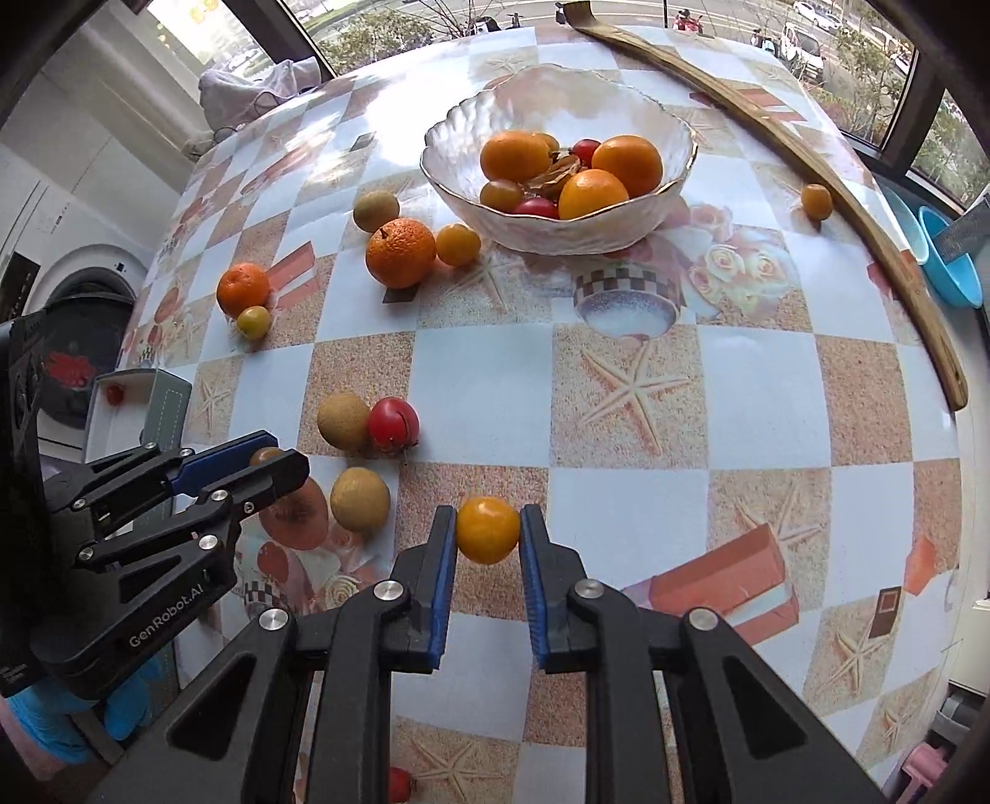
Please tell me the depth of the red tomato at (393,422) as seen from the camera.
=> It's roughly 6.0 inches from the lens.
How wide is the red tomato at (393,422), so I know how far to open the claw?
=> It measures about 0.9 inches.
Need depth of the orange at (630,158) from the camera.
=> Maybe 5.4 inches.
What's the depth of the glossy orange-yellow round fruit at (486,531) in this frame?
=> Its depth is about 4.2 inches.
